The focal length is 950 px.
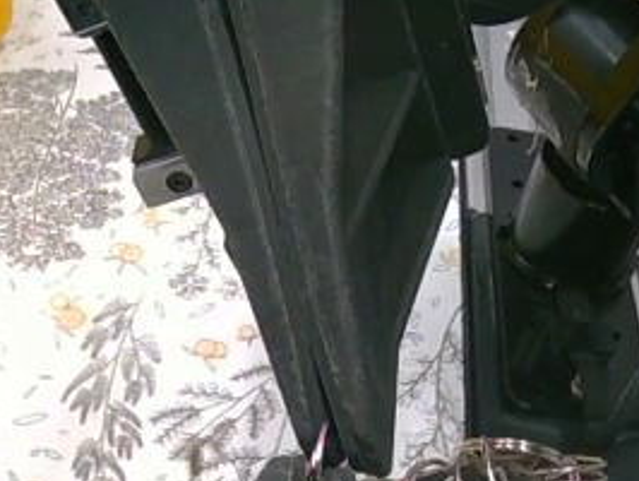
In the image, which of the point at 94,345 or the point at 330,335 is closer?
the point at 330,335

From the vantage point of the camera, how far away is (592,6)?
377 millimetres

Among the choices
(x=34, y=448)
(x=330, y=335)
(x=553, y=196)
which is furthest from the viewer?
(x=553, y=196)

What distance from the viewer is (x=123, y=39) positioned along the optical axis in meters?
0.156

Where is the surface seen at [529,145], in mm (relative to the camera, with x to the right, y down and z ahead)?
(117, -52, 537)

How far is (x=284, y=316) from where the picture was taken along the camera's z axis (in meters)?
0.145

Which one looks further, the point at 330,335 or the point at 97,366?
the point at 97,366

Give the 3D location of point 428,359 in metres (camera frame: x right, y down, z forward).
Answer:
(0.049, 0.054, 0.422)

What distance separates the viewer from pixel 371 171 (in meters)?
0.165

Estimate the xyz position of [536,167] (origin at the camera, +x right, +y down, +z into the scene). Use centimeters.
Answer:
(9.9, -3.2, 43.8)

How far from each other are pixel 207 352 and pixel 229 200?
266mm

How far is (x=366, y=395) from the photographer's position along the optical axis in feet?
0.470

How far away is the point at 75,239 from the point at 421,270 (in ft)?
0.981

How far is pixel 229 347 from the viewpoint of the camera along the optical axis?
0.411m

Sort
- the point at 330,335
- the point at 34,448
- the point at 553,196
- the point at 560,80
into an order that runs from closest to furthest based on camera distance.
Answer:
1. the point at 330,335
2. the point at 34,448
3. the point at 560,80
4. the point at 553,196

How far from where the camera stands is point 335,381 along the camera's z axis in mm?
143

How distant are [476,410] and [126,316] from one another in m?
0.159

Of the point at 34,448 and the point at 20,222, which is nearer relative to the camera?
the point at 34,448

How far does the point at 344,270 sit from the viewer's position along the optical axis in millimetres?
145

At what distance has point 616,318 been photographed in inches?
17.68

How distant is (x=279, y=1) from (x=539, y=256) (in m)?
0.323

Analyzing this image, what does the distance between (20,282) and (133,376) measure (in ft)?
0.239
